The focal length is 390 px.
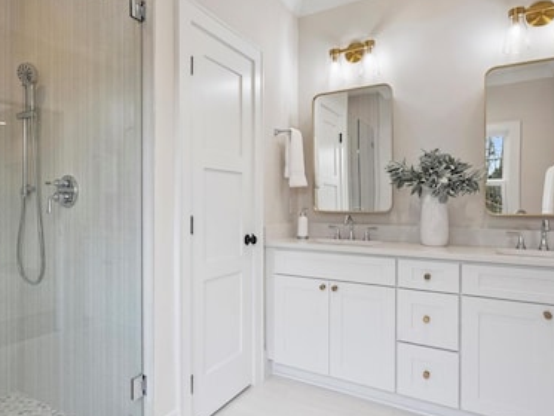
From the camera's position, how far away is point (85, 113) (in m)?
1.81

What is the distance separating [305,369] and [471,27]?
247cm

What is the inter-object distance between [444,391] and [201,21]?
7.70ft

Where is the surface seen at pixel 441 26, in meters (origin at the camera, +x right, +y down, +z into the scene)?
(1.10, -1.23, 2.72)

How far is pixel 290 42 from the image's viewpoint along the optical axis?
3.05m

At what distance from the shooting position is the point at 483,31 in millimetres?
2623

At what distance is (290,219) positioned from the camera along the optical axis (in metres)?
3.08

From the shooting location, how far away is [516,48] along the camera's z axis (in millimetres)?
2532

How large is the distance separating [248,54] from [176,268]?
1.42m

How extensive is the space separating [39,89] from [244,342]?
6.03 feet

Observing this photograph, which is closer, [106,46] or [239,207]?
[106,46]

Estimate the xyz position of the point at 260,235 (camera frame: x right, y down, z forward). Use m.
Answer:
(-0.12, 0.18, 2.59)

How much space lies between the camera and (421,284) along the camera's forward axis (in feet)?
7.30

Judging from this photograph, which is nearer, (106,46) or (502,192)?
(106,46)

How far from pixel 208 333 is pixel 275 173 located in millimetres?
1247

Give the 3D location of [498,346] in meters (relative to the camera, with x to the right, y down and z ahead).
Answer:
(1.09, 0.69, 2.07)

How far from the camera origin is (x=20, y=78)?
70.0 inches

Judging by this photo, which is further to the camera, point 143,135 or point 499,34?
point 499,34

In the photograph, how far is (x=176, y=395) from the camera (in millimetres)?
1865

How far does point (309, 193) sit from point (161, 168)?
1.58 meters

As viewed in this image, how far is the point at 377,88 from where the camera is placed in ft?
9.43
